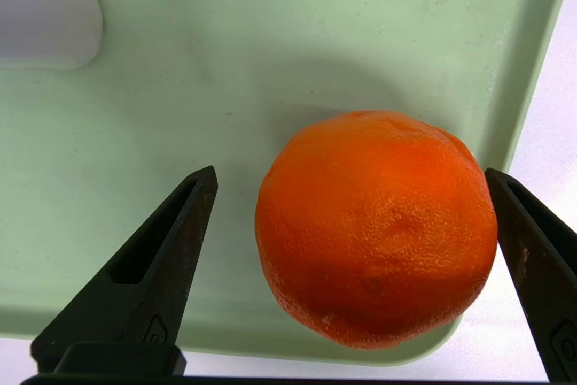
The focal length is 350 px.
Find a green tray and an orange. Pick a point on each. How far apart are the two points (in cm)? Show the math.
Green tray: pixel (216, 74), depth ≈ 13.4 cm
Orange: pixel (377, 226), depth ≈ 8.0 cm
Offset in the image plane ≈ 7.6 cm
Depth offset = 13.4 − 8.0 = 5.4 cm
Straight-line distance = √(offset in the image plane² + depth offset²) = √(7.6² + 5.4²) = 9.3 cm
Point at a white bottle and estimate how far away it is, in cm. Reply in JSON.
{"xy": [33, 33], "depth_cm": 10.0}
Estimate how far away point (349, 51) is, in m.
0.132
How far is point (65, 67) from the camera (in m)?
0.129
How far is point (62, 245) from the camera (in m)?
0.157
